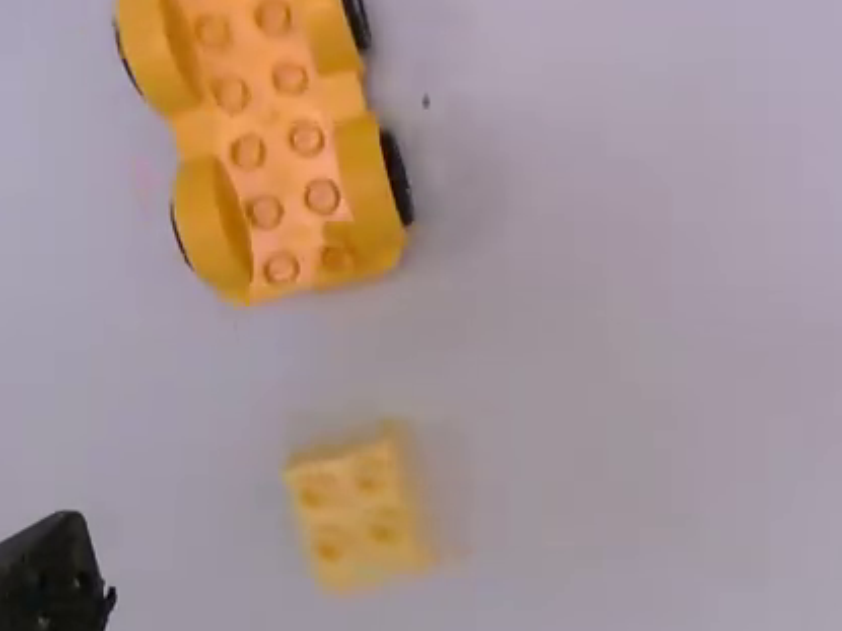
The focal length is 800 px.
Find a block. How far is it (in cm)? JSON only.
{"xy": [352, 492], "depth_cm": 22.3}
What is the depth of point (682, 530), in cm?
24.9
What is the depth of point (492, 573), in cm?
24.9
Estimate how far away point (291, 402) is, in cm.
24.0
